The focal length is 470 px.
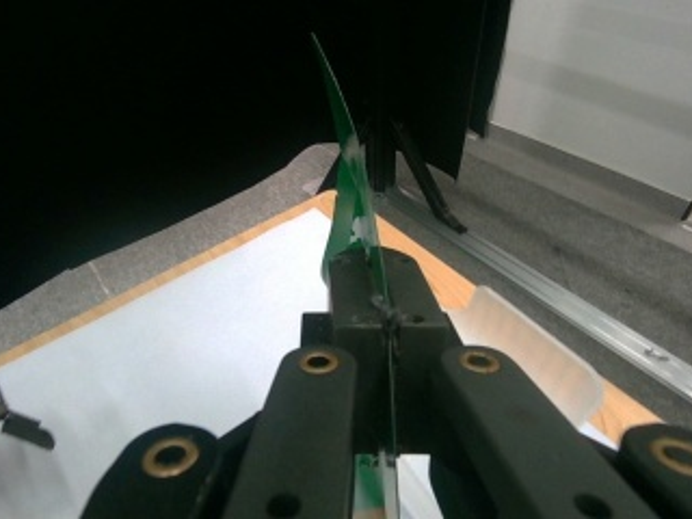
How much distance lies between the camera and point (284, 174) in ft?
5.693

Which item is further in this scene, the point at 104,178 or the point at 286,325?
the point at 104,178

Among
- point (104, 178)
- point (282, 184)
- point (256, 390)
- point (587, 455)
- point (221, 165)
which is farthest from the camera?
point (282, 184)

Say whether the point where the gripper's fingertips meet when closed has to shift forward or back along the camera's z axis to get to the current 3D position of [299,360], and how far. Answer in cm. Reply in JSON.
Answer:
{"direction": "back", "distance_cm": 4.1}

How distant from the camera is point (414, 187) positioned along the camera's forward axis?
176.0 centimetres

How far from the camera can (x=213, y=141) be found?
53.97 inches

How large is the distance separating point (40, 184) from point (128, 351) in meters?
0.867

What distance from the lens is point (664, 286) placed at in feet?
4.431

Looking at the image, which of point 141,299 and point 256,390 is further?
point 141,299

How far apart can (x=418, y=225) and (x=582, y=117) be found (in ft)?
2.208

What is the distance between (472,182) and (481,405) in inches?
69.76

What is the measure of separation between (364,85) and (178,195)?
0.686 meters

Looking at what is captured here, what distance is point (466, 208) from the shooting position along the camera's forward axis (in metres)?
1.643

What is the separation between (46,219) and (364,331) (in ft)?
4.418

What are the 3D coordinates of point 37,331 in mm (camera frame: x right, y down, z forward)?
(-854, 201, 1261)

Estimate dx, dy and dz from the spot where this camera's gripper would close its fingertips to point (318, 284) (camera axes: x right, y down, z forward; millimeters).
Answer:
(-35, 21, 415)

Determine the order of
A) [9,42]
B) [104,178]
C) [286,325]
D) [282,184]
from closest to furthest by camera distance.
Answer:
[286,325] < [9,42] < [104,178] < [282,184]

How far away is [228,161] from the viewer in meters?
1.448

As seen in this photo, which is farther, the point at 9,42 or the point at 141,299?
the point at 9,42

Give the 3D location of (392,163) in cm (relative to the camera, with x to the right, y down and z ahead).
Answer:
(16.4, -34.4, 169.0)

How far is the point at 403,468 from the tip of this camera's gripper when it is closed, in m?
0.307

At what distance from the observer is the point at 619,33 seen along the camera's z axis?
139.9cm

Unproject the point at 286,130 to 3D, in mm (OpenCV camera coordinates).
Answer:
(-196, -421, 1531)

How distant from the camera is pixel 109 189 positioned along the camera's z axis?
4.070 ft

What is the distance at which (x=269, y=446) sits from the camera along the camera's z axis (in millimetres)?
55

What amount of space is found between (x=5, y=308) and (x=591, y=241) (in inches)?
70.03

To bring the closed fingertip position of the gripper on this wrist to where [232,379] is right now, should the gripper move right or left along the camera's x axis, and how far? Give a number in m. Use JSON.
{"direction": "left", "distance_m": 0.113}
